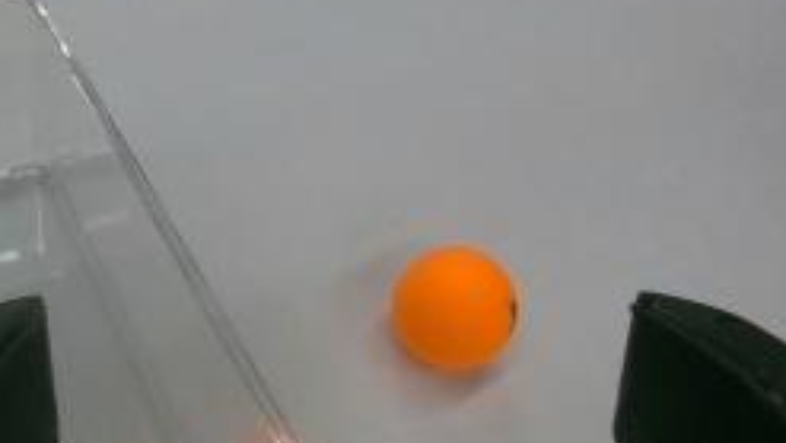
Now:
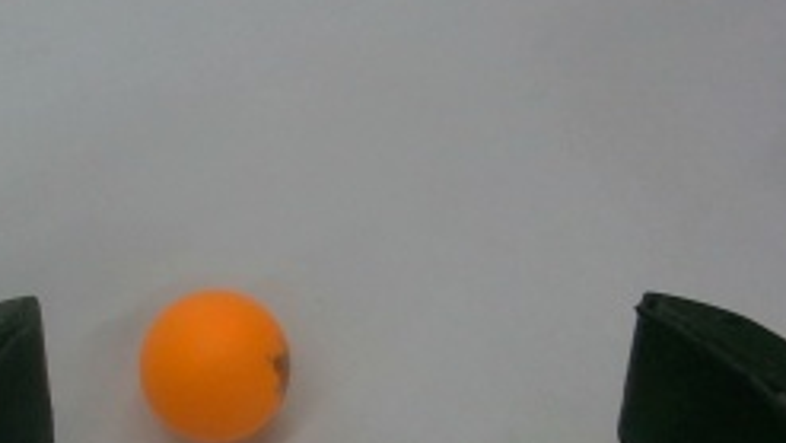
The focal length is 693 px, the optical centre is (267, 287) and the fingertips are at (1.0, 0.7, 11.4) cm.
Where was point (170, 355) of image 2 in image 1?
[425, 292]
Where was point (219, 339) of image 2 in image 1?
[465, 284]
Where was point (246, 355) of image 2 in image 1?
[486, 299]
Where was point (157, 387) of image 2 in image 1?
[406, 320]
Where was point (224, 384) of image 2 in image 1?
[467, 319]
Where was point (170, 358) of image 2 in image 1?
[425, 295]
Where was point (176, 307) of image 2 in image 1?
[427, 257]
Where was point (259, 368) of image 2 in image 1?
[495, 310]
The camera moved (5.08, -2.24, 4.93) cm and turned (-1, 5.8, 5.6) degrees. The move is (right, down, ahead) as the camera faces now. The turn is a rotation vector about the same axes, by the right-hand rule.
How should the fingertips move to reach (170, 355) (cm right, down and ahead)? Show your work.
In image 1: (425, 292)
Lens distortion: small
Corrected for the turn = (425, 292) rotated by (1, -5.8, -5.6) degrees = (352, 268)
Disparity in x = 352 - 170 = 182 px
Pixels from centre = 352 - 267 = 85 px
Depth = (focal length * move right - pixels from centre * move ahead) / disparity = (693 * 5.08 - 85 * 4.93) / 182 = (3520.44 - 419.05) / 182 = 3101.39 / 182 = 17.0 cm
Right of the camera = (x - centre x) * depth / focal length = (170 - 267) * 17.0 / 693 = -2.4 cm
Down from the camera = (y - centre y) * depth / focal length = (355 - 287) * 17.0 / 693 = 1.7 cm
From the fingertips = (right, down, depth) - fingertips = (-2.4, 1.7, 17.0) - (1.0, 0.7, 11.4) = (-3.4, 1.0, 5.6) cm
Would closing now pinch that exact spot? no
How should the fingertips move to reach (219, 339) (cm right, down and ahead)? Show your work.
In image 1: (465, 284)
Lens distortion: small
Corrected for the turn = (465, 284) rotated by (1, -5.8, -5.6) degrees = (389, 257)
Disparity in x = 389 - 219 = 170 px
Pixels from centre = 389 - 267 = 122 px
Depth = (focal length * move right - pixels from centre * move ahead) / disparity = (693 * 5.08 - 122 * 4.93) / 170 = (3520.44 - 601.46) / 170 = 2918.98 / 170 = 17.2 cm
Right of the camera = (x - centre x) * depth / focal length = (219 - 267) * 17.2 / 693 = -1.2 cm
Down from the camera = (y - centre y) * depth / focal length = (339 - 287) * 17.2 / 693 = 1.3 cm
From the fingertips = (right, down, depth) - fingertips = (-1.2, 1.3, 17.2) - (1.0, 0.7, 11.4) = (-2.2, 0.6, 5.8) cm
Would closing now pinch that exact spot? no
